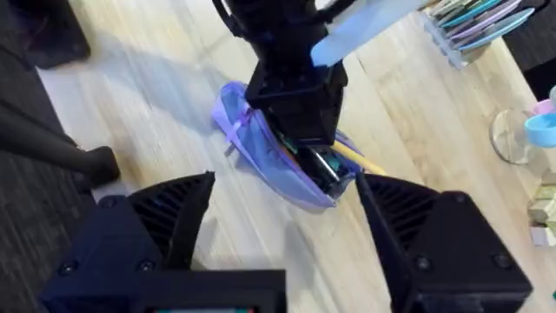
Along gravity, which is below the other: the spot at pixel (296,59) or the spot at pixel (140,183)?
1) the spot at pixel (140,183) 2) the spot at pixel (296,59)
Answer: 1
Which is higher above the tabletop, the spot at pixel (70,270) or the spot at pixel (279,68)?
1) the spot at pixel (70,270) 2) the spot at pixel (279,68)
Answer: 1
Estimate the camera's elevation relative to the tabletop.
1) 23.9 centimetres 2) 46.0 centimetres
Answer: 2
